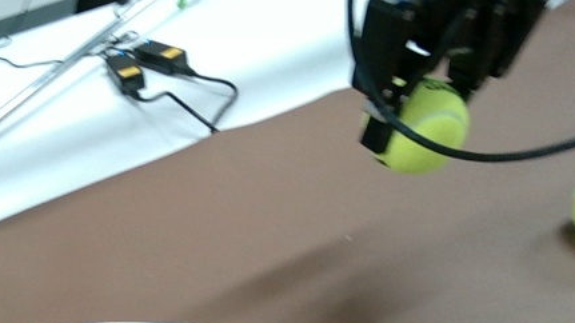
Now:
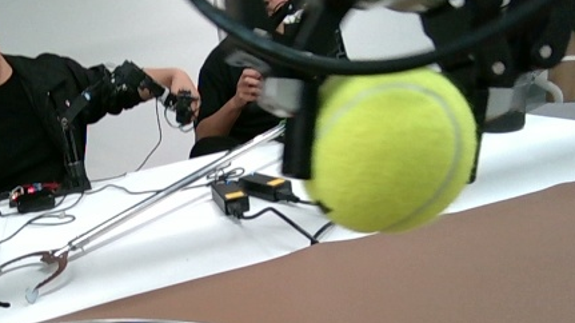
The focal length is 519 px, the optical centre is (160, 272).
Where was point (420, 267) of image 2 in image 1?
[313, 157]
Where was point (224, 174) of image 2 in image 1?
[116, 39]
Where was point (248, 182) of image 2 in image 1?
[143, 53]
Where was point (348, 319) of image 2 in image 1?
[249, 221]
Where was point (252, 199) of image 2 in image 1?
[148, 73]
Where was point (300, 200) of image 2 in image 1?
[197, 75]
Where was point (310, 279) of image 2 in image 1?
[212, 176]
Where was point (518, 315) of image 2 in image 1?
[393, 208]
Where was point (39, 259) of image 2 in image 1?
out of view
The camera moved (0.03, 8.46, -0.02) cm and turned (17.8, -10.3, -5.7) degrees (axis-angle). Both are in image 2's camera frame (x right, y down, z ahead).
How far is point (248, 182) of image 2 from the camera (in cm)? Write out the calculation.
Same point in image 1: (143, 53)
Lens distortion: small
Corrected for the turn = (143, 53) rotated by (-17.8, 10.3, 5.7) degrees = (248, 228)
Parallax in y = 228 - 182 = 46 px
Pixels from centre = 228 - 272 = -44 px
Depth = (focal length * move down - pixels from centre * move ahead) / parallax = (519 * 8.46 - (-44) * (-0.02)) / 46 = (4390.74 - 0.88) / 46 = 4389.86 / 46 = 95.4 cm
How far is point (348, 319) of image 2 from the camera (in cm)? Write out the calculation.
Same point in image 1: (249, 221)
Lens distortion: small
Corrected for the turn = (249, 221) rotated by (-17.8, 10.3, 5.7) degrees = (350, 401)
Parallax in y = 401 - 319 = 82 px
Pixels from centre = 401 - 272 = 129 px
Depth = (focal length * move down - pixels from centre * move ahead) / parallax = (519 * 8.46 - 129 * (-0.02)) / 82 = (4390.74 - (-2.58)) / 82 = 4393.32 / 82 = 53.6 cm
